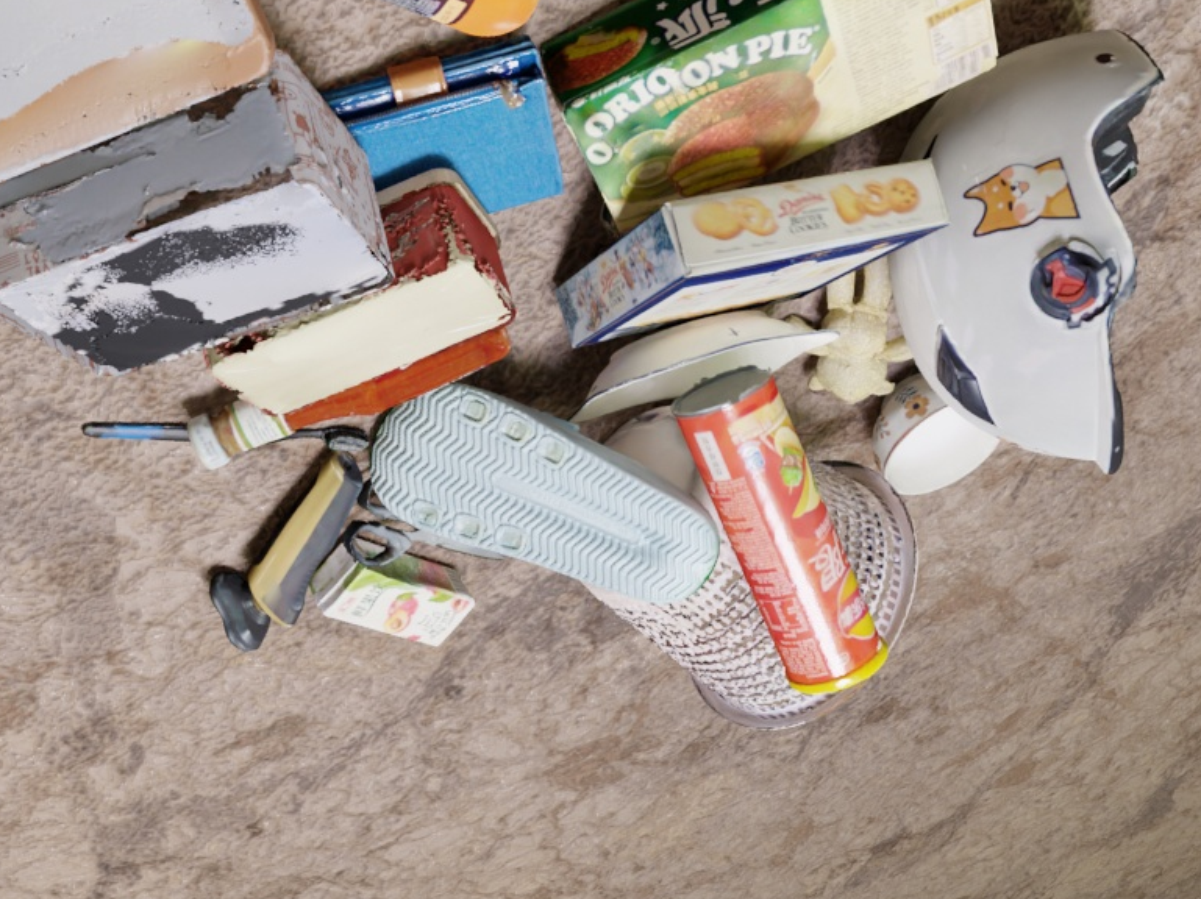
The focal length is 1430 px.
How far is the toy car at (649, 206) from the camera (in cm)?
90.4
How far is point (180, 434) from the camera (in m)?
0.918
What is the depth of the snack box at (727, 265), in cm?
88.0
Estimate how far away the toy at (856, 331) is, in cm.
103.9
